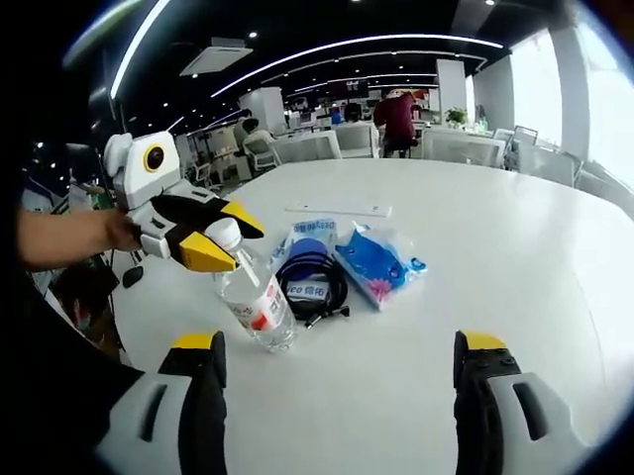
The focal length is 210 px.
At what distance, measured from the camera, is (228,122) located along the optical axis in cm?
469.6

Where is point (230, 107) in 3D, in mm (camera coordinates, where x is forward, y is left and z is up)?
(4433, 2866, 3692)

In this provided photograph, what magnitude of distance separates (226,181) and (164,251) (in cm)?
514.6

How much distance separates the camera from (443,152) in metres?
0.99

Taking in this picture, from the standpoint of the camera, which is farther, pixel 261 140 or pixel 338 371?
pixel 261 140

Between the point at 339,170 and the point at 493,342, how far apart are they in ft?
3.08

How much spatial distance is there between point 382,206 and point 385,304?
0.34m

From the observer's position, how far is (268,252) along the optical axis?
0.47 metres

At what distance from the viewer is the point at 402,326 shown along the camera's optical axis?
27.3 centimetres

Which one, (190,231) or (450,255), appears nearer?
(190,231)

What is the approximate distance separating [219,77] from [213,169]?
2516 millimetres

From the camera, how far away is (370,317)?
295 millimetres

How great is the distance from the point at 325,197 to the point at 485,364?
662mm

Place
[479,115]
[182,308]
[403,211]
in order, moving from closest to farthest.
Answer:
[182,308]
[403,211]
[479,115]

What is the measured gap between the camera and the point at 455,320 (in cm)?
26.0

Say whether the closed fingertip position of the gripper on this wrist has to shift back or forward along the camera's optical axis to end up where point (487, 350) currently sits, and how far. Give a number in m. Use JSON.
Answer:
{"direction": "back", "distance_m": 0.057}

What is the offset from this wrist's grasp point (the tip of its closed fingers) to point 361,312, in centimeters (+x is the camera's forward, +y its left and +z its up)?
(17.8, -3.1, -5.5)

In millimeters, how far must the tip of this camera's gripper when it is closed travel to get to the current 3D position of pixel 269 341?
158

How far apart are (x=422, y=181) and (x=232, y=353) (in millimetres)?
784

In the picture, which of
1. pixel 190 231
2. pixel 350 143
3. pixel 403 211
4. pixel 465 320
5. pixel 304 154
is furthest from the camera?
pixel 350 143

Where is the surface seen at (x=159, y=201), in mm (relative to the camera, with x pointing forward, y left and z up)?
(161, 182, 41)

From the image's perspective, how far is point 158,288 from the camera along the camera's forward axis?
0.40 meters

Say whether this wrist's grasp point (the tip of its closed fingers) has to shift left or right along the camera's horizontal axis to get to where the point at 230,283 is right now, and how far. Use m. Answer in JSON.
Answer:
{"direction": "left", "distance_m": 0.108}

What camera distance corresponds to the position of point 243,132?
3.13m

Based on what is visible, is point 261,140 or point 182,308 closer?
point 182,308

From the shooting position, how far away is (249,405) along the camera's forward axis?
19.1cm

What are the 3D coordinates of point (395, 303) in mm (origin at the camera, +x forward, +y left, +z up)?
(309, -98, -100)
